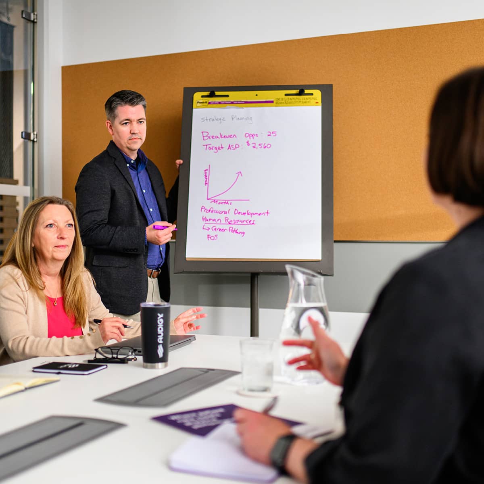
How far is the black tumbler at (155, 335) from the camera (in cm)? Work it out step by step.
Opposite edges: (155, 303), (155, 368)
Actual size ≈ 15.1 cm
Size in pixels = 368 − 303 = 65 px
Focal length ≈ 540 px
Depth = focal length × actual size / size in pixels = 540 × 15.1 / 65 = 125.4 cm
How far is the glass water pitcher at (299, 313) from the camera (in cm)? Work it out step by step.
Opposite edges: (309, 270), (299, 384)
Actual size ≈ 24.2 cm
Size in pixels = √((309 − 299)² + (384 − 270)²) = 114 px
Depth = focal length × actual size / size in pixels = 540 × 24.2 / 114 = 114.6 cm
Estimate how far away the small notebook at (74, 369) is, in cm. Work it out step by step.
Opposite edges: (34, 367), (102, 370)
Actual size ≈ 15.5 cm
Size in pixels = √((102 − 34)² + (370 − 367)²) = 68 px
Depth = focal length × actual size / size in pixels = 540 × 15.5 / 68 = 123.1 cm
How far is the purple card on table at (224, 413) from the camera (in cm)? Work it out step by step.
Opposite edges: (151, 419), (300, 423)
Actual size ≈ 23.8 cm
Size in pixels = √((300 − 151)² + (423 − 419)²) = 149 px
Depth = focal length × actual size / size in pixels = 540 × 23.8 / 149 = 86.3 cm
